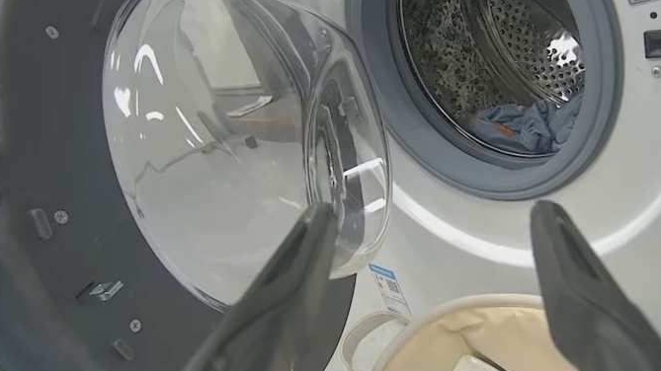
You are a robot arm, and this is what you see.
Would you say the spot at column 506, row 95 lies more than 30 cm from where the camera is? yes
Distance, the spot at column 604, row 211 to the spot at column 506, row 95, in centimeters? 22.6 cm
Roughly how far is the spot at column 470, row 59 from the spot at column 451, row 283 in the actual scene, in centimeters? 31.8 cm
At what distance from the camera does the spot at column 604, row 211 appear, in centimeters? 44.3 cm
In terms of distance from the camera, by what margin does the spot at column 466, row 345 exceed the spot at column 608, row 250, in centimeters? 15.2 cm
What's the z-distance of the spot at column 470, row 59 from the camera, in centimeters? 62.0 cm
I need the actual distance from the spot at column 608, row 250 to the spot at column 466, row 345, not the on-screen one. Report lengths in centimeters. 22.7 cm
